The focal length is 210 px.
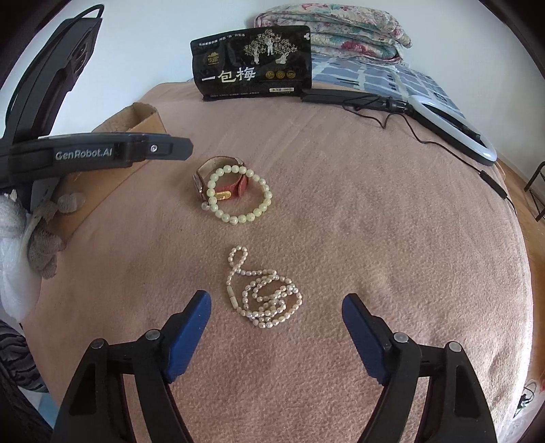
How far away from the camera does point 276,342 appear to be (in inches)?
5.16

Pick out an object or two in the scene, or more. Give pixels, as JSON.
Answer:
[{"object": "bead bracelet", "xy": [253, 196]}]

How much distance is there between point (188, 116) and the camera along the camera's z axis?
32.7 cm

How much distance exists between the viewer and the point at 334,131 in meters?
0.263

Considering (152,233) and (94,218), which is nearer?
(152,233)

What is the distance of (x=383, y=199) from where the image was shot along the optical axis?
19.1cm

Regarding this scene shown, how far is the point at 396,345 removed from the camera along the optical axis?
64 millimetres

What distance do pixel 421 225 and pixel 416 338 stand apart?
11.0 centimetres

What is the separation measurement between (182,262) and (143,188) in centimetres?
13.4

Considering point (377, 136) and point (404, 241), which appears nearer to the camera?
point (404, 241)

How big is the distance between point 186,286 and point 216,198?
0.082 metres

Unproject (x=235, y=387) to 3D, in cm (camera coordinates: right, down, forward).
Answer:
(-2.6, 10.3, 11.4)

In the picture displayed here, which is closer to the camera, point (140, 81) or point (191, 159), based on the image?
point (191, 159)

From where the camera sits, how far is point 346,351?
0.124 m

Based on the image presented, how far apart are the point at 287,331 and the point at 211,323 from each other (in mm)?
56

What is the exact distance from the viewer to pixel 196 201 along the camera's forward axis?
0.204 meters

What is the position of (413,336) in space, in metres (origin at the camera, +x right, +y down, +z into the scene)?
(0.106, 0.077, 0.121)

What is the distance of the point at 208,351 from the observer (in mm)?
129
